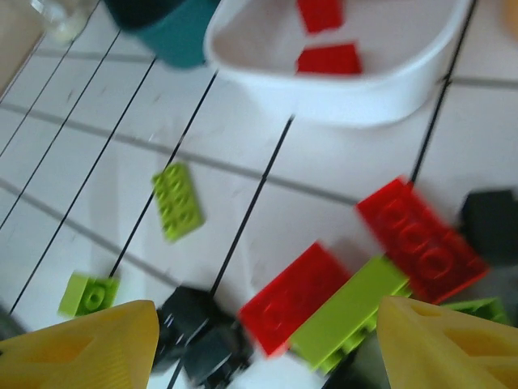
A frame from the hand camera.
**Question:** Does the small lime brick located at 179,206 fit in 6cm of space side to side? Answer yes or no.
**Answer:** Yes

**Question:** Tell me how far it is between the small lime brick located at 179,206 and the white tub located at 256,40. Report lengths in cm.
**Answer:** 15.2cm

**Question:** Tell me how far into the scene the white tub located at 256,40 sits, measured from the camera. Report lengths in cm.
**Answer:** 26.6cm

